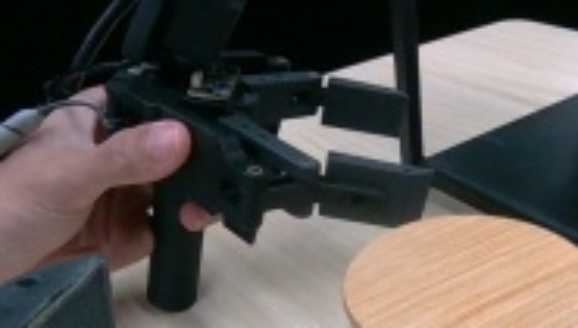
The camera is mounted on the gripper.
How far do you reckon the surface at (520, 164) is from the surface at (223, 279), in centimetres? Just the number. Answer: 18.5
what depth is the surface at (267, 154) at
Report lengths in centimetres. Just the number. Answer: 24.8
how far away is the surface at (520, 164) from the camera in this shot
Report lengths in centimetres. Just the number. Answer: 38.9
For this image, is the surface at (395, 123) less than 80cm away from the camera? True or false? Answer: true
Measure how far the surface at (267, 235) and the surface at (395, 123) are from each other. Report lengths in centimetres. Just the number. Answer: 9.5
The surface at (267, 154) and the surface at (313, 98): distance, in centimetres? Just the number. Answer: 8.2
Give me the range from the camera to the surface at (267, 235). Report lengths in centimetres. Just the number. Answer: 37.3
